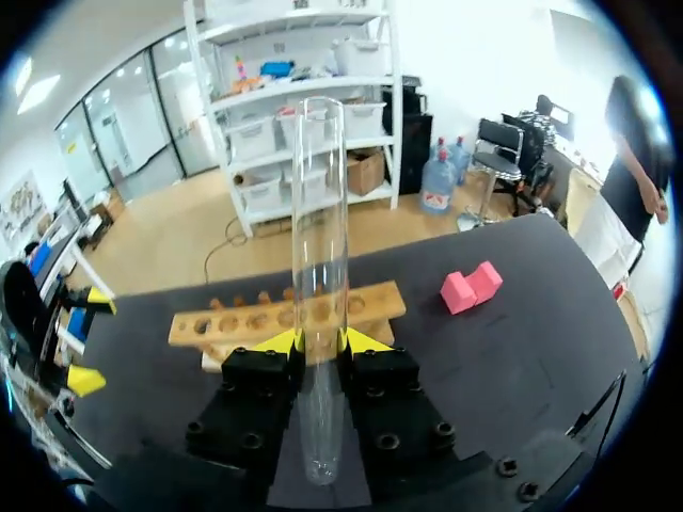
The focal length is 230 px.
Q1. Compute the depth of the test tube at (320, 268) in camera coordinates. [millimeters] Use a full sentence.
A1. The camera is separated from the test tube at (320, 268) by 93 millimeters.

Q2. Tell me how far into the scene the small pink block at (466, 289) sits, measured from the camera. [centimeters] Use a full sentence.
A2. The small pink block at (466, 289) sits 24.4 centimeters from the camera.

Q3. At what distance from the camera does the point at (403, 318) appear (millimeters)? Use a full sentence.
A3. The z-distance from the camera to the point at (403, 318) is 270 millimeters.

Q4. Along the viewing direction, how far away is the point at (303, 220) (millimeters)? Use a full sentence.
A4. The z-distance from the camera to the point at (303, 220) is 96 millimeters.

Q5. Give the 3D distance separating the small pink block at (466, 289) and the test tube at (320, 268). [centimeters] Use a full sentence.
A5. The small pink block at (466, 289) and the test tube at (320, 268) sit about 23.9 centimeters from each other.

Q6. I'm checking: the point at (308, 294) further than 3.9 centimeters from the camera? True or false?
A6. true

